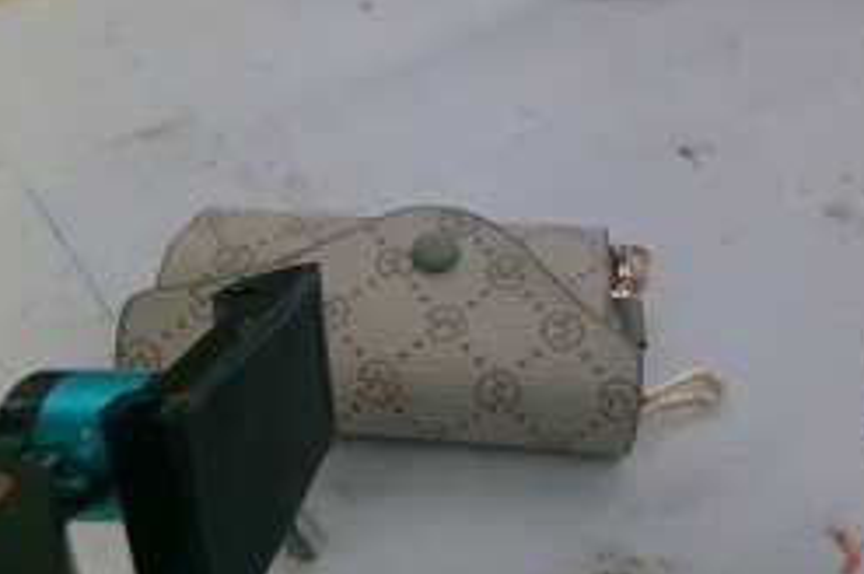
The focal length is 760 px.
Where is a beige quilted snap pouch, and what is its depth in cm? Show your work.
Pixel: (463, 341)
Endpoints: (373, 436), (392, 210)
Size in the image = √((392 − 373)² + (436 − 210)²) = 227 px
Actual size ≈ 5.1 cm
Depth = focal length × actual size / size in the image = 760 × 5.1 / 227 = 17.1 cm
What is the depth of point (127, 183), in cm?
23.3
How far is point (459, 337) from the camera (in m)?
0.16
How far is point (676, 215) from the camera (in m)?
0.23
